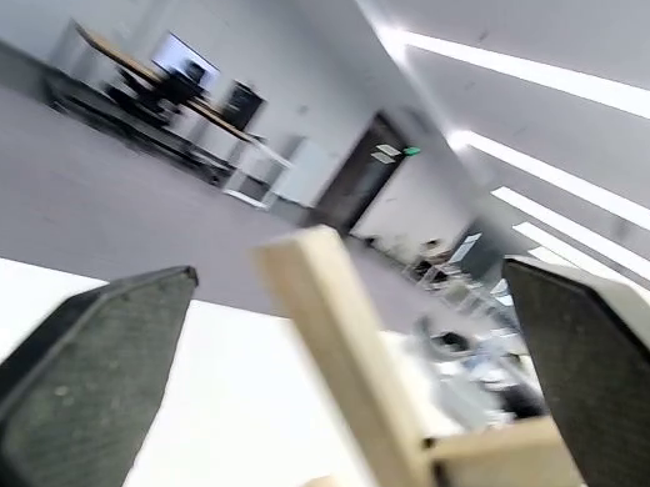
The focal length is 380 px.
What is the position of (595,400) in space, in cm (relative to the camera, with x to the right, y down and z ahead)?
(4.6, 2.7, 6.3)

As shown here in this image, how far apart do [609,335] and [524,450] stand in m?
0.160

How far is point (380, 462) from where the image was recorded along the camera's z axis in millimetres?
184

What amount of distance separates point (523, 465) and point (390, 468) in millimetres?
66

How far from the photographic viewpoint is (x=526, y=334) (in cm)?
8.8

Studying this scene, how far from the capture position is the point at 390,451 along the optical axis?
0.593 ft

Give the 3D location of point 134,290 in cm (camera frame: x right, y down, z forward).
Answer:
(-3.6, 0.9, 7.1)

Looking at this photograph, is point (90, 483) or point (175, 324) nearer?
point (90, 483)

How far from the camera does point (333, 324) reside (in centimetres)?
17.0

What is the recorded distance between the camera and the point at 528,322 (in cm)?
8.8

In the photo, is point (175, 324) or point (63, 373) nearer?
point (63, 373)

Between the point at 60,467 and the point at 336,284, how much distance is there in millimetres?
130

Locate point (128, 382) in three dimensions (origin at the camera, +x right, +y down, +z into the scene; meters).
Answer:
(-0.035, 0.025, 0.067)

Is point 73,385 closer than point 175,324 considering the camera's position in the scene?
Yes

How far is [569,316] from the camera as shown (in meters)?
0.071

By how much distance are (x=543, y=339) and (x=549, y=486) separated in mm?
159

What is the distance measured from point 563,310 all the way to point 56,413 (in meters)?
0.087

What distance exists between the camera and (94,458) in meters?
0.058

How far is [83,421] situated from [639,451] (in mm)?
82

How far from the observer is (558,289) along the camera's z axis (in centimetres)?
7.4

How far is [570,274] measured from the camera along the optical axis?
0.075m
